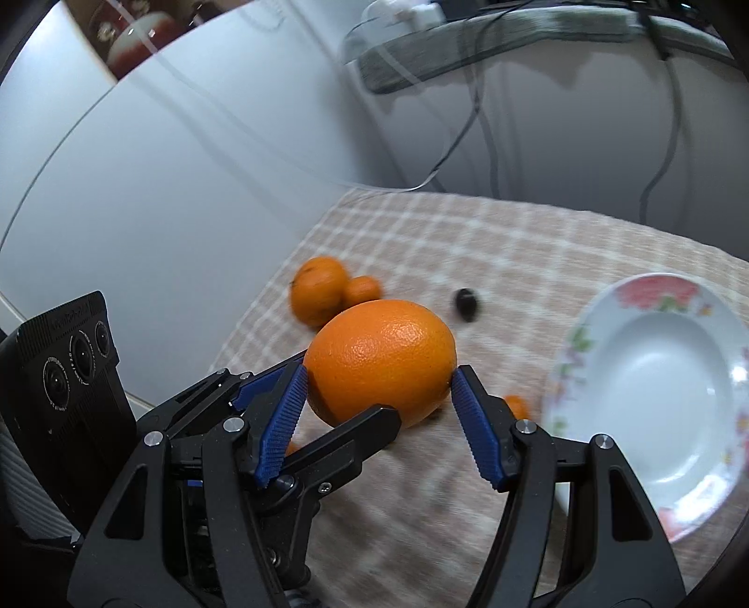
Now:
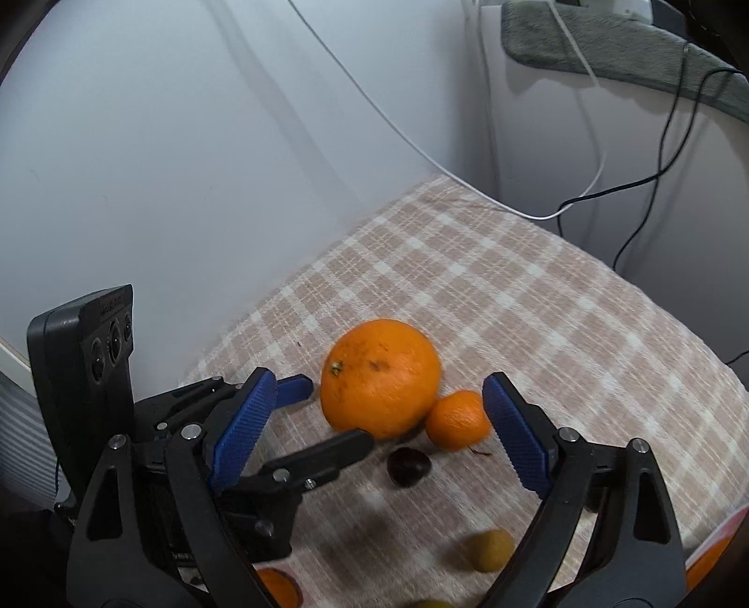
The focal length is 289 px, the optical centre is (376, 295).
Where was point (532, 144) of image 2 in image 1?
[411, 144]
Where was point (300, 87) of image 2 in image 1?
[249, 160]
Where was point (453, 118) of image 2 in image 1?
[351, 148]
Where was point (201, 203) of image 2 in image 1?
[211, 237]
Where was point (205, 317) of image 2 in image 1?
[223, 310]
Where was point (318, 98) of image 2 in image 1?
[261, 164]
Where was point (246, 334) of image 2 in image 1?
[251, 312]
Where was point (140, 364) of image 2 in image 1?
[182, 354]
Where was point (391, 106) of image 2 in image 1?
[305, 155]
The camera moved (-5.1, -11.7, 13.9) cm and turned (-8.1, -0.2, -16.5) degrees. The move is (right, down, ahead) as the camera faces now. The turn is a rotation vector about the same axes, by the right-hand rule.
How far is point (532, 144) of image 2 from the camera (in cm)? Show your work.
In image 1: (411, 144)
Lens distortion: too large to triangulate
Estimated depth: about 30.1 cm
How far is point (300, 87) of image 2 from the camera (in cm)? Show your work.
In image 1: (249, 160)
Lens distortion: too large to triangulate
Estimated depth: about 18.5 cm
